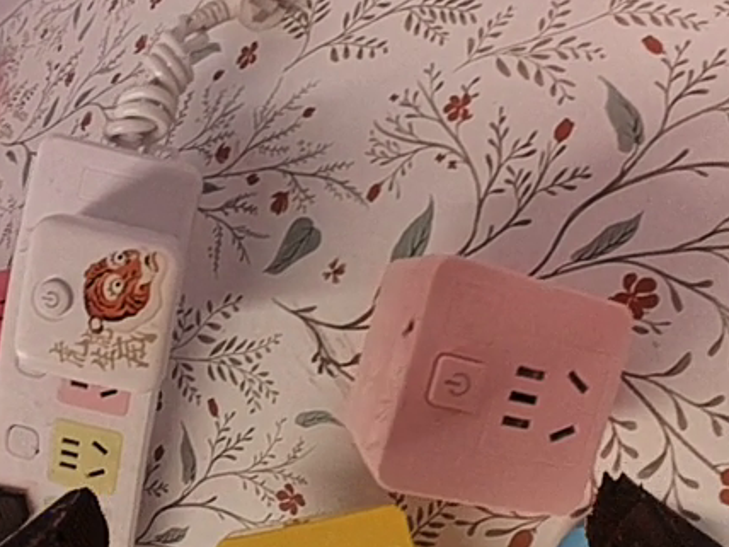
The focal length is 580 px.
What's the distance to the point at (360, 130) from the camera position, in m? 0.259 m
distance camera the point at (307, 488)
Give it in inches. 9.4 in
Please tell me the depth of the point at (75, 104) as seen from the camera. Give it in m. 0.417 m
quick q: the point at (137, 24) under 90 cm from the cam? yes
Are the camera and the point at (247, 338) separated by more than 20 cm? yes
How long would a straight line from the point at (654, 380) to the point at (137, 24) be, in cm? 41.3 cm
